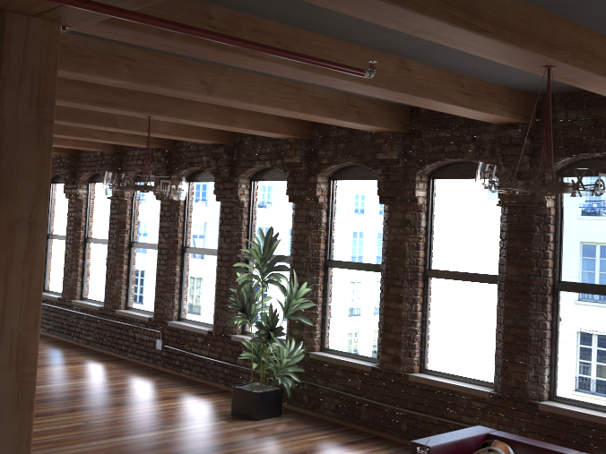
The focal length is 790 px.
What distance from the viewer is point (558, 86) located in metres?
6.54

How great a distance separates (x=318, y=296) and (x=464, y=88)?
3.63 m

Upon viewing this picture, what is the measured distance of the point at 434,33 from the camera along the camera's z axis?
3.97 m

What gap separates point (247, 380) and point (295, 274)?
73.5 inches

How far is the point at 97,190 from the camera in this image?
43.9 ft

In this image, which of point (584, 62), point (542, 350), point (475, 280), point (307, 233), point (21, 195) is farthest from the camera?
point (307, 233)

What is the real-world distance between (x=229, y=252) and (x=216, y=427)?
104 inches

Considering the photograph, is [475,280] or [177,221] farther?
[177,221]

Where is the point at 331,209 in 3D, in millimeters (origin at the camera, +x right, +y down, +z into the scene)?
(329, -199, 9203)

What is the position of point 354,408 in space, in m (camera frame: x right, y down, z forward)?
(0.55, 1.94, 8.57)

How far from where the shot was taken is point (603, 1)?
13.6 feet

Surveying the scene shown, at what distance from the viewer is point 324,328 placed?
9.19 m

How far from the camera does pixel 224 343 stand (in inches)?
406

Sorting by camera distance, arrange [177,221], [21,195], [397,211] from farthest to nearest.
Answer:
[177,221], [397,211], [21,195]

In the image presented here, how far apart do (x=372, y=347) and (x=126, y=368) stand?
4.25 metres

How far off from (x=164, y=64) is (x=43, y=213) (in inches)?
96.4

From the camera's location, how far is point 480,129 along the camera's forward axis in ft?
24.4

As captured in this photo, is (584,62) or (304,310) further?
(304,310)

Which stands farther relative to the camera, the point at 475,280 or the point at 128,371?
the point at 128,371

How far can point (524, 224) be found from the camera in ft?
23.3

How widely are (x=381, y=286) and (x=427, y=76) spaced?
9.94 feet

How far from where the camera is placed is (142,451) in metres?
7.36

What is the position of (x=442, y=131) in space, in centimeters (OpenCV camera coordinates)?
(138, -95, 776)
